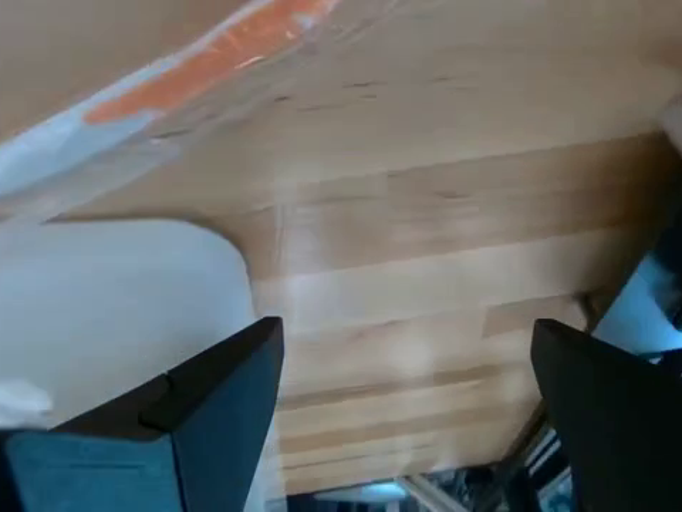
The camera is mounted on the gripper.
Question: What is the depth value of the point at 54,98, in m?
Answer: 0.110 metres

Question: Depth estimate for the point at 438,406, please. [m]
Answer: 0.299 metres

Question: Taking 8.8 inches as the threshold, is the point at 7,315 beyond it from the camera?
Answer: no

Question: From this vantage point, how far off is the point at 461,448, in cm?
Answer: 39.0 centimetres

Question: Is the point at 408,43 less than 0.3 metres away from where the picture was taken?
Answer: yes

